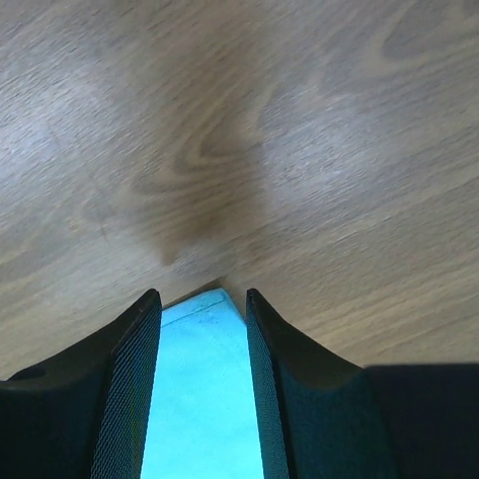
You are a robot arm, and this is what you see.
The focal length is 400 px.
Check the distance from my fingertips to the turquoise cloth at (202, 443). Reply in plain English. -> About 0.116 metres.
